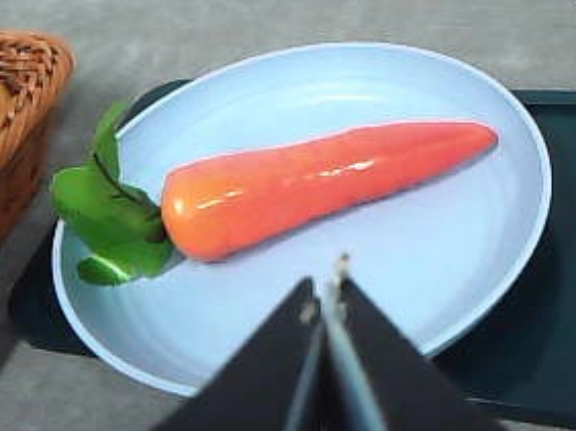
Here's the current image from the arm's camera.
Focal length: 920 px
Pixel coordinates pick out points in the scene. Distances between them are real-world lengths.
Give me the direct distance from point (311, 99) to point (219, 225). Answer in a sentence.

In the real scene, point (311, 99) and point (219, 225) are separated by 10.0 centimeters, point to point.

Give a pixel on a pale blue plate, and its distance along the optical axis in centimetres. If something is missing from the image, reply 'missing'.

(472, 246), 35.6 centimeters

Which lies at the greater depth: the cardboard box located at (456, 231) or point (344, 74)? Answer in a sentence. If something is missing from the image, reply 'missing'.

missing

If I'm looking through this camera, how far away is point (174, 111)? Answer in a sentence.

Point (174, 111) is at a depth of 42.7 centimeters.

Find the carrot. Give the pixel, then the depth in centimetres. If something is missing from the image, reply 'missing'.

(319, 184), 36.8 centimeters

